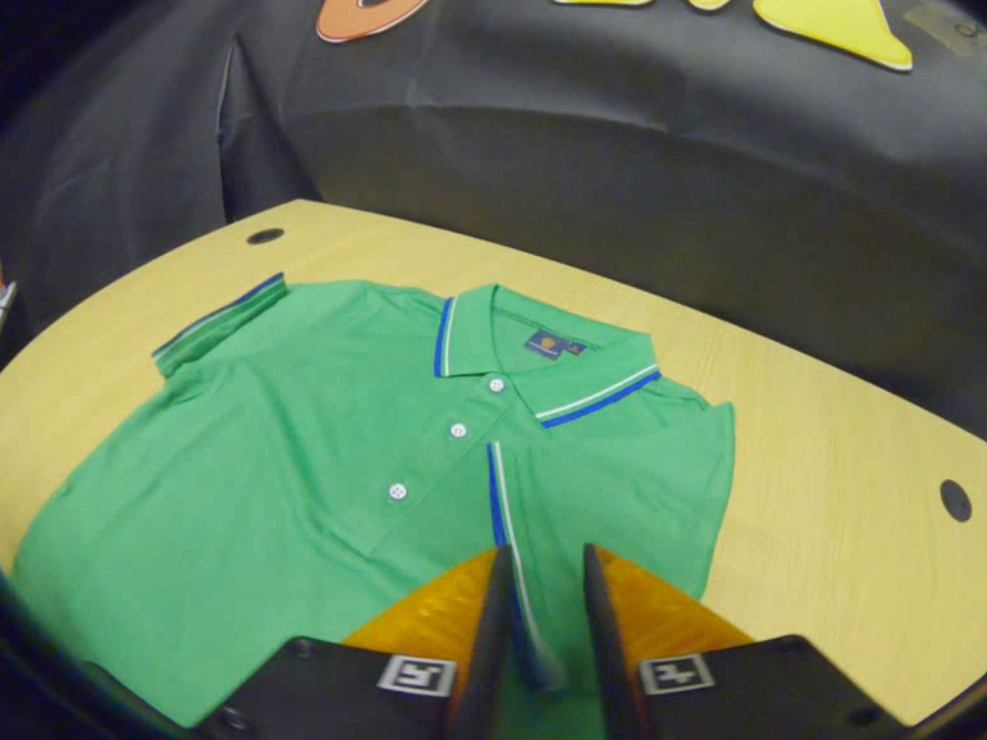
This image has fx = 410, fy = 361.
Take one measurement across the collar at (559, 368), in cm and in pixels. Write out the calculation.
True size: about 15.2 cm
Edge pixels: (439, 328), (631, 392)
Size in the image = sqrt((631 - 439)^2 + (392 - 328)^2) = 202 px
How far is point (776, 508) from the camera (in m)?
0.21
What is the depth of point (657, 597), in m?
0.10
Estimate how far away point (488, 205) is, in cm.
43.9
